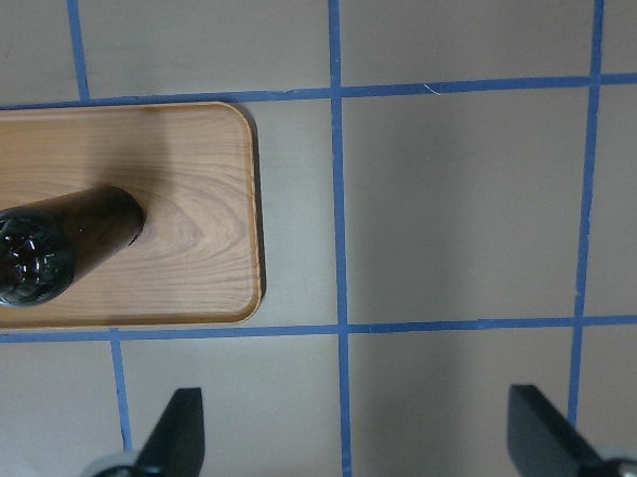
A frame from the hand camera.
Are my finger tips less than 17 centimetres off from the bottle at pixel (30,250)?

Nope

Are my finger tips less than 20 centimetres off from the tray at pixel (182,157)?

Nope

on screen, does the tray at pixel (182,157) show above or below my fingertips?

Above

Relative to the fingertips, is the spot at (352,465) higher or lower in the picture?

Lower

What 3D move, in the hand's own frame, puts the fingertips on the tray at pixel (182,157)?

Left by 14.4 centimetres, up by 8.0 centimetres, forward by 34.4 centimetres

